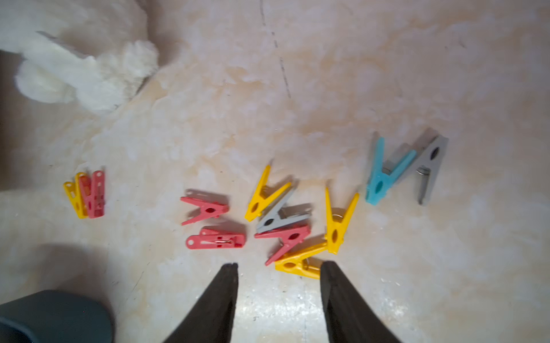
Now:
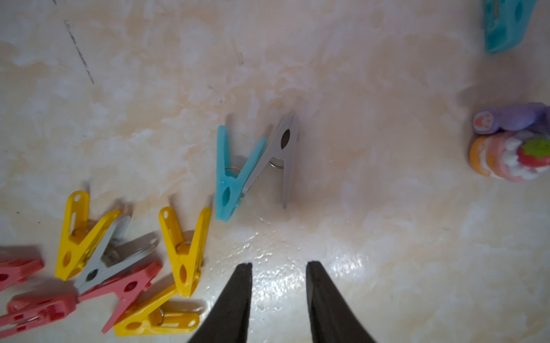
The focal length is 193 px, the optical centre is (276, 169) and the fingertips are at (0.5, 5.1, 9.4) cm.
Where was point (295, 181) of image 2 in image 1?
[432, 187]
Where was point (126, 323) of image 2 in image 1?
[284, 262]
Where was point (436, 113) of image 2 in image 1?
out of view
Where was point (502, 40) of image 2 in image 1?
out of view
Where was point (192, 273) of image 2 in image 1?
[341, 237]
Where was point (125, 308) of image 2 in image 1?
[285, 251]
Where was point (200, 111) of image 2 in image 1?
[361, 125]
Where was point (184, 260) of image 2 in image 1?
[337, 226]
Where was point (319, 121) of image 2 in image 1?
[458, 145]
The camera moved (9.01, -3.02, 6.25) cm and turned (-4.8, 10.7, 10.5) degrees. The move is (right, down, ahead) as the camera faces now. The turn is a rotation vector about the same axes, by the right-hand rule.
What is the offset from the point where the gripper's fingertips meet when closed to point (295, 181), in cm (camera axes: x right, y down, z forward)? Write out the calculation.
Match in image 1: (432, 187)
Lens distortion: small
With the camera's turn undone = (432, 187) rotated by (4.8, -10.7, -10.5) degrees = (379, 147)
Shift in x = 379 - 295 = 84 px
Pixels from centre = 379 - 276 = 103 px
Depth = (focal length * move right - pixels from centre * move ahead) / shift = (193 * 9.01 - 103 * 6.25) / 84 = (1738.93 - 643.75) / 84 = 1095.18 / 84 = 13.0 cm
Right of the camera = (x - centre x) * depth / focal length = (295 - 276) * 13.0 / 193 = 1.3 cm
Down from the camera = (y - centre y) * depth / focal length = (181 - 169) * 13.0 / 193 = 0.8 cm
Offset = (right, down, depth) - fingertips = (1.3, 0.8, 13.0) - (0.5, 5.1, 9.4) = (0.8, -4.3, 3.6) cm
Between the fingers? no
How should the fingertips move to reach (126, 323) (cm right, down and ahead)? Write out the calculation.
Match in image 1: (284, 262)
Lens distortion: small
With the camera's turn undone = (284, 262) rotated by (4.8, -10.7, -10.5) degrees = (263, 243)
Shift in x = 263 - 126 = 137 px
Pixels from centre = 263 - 276 = -13 px
Depth = (focal length * move right - pixels from centre * move ahead) / shift = (193 * 9.01 - (-13) * 6.25) / 137 = (1738.93 - (-81.25)) / 137 = 1820.18 / 137 = 13.3 cm
Right of the camera: about -10.4 cm
Down from the camera: about 10.0 cm
Offset = (right, down, depth) - fingertips = (-10.4, 10.0, 13.3) - (0.5, 5.1, 9.4) = (-10.9, 4.9, 3.9) cm
Between the fingers? no
